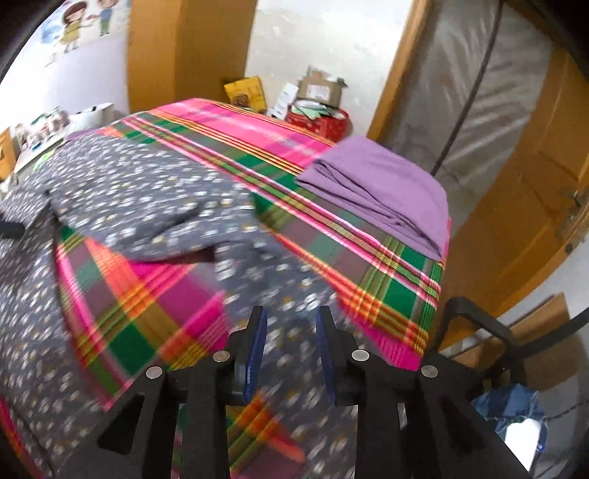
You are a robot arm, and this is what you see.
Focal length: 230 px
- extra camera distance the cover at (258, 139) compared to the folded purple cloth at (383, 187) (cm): 9.5
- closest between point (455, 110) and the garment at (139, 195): garment at (139, 195)
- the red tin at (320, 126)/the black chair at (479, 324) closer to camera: black chair
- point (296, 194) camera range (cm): 29.1
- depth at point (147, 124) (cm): 38.6
